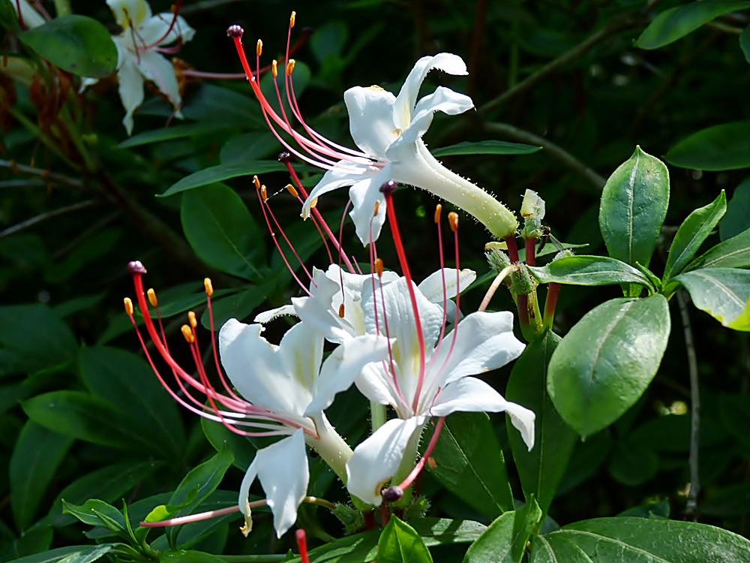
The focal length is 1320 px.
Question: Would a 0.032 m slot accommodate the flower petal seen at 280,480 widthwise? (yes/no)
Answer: yes

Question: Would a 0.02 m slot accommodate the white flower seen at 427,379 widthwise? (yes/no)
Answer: no

